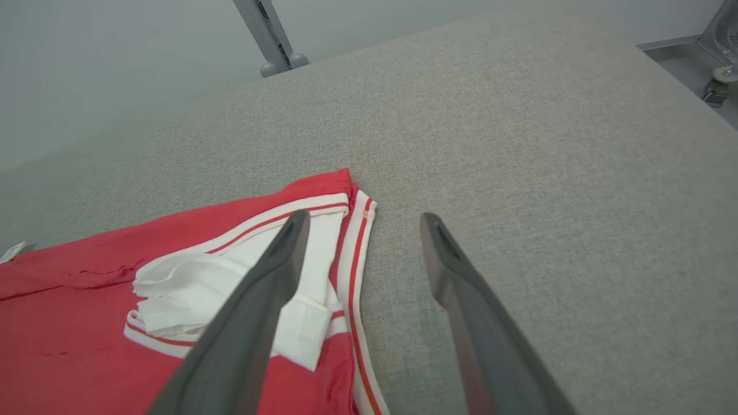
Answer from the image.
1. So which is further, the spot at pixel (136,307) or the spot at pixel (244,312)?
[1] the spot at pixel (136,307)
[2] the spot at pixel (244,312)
1
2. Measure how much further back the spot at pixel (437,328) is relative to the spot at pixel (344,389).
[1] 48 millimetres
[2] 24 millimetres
2
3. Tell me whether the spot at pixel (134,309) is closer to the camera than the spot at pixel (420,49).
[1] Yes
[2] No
1
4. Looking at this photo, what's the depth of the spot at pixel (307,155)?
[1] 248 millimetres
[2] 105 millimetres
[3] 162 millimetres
1
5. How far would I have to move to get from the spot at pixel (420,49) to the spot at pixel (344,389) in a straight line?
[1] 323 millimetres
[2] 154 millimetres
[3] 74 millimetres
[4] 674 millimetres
1
